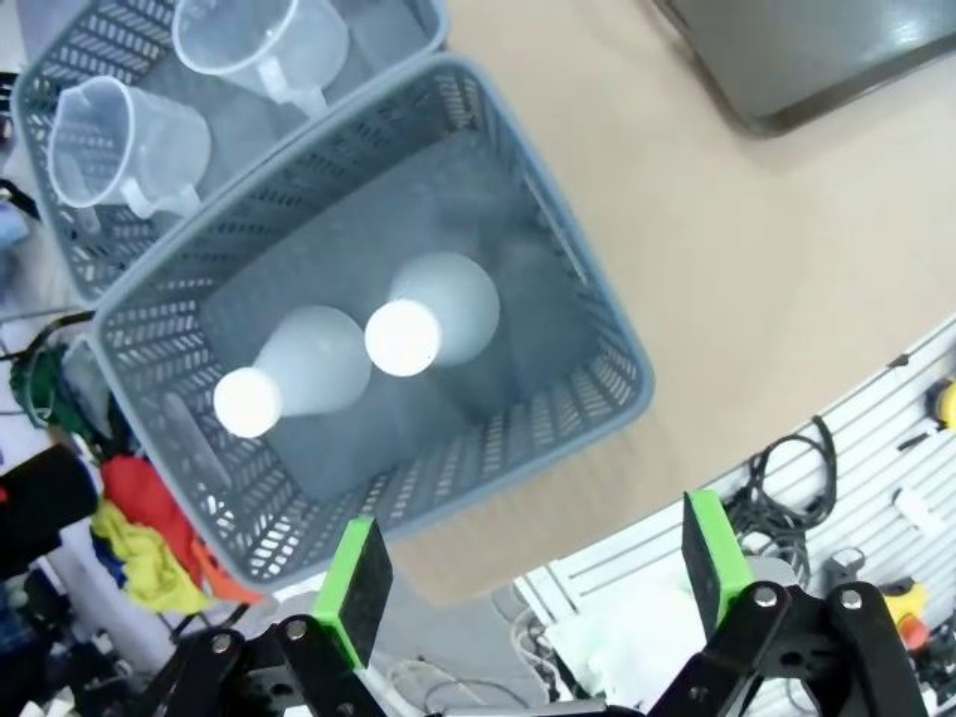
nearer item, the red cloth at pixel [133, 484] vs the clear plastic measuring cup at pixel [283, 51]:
clear plastic measuring cup
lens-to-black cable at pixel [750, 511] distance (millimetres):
536
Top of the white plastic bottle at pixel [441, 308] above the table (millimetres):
146
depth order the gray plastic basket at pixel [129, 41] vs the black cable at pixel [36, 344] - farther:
black cable
